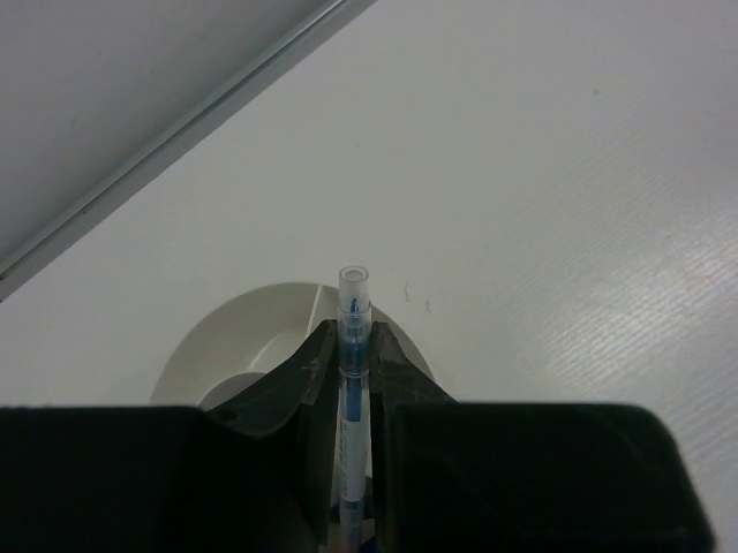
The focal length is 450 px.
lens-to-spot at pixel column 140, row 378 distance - 0.327 m
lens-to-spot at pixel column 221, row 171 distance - 0.356 m
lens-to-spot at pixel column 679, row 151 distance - 0.265 m
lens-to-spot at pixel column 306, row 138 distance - 0.341 m
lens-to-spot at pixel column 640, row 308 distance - 0.249 m
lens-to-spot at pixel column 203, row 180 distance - 0.358 m
